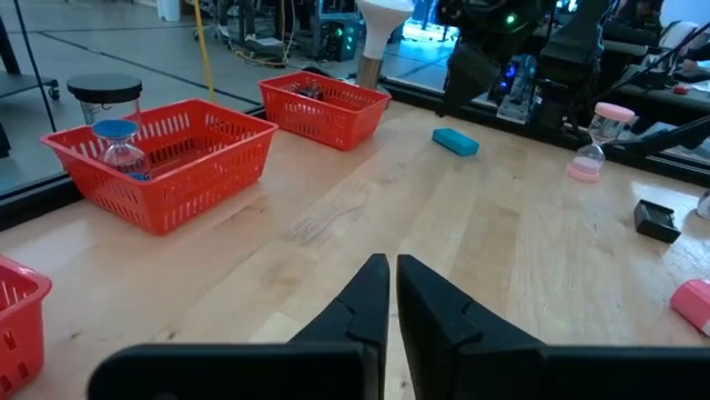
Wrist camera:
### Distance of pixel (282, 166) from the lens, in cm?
40.4 cm

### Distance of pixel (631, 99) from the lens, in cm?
83.0 cm

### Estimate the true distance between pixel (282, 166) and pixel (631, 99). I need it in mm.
864 mm

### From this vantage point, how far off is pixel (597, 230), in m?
0.387 m

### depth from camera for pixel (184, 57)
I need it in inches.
147.2 in

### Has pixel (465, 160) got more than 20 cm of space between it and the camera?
yes

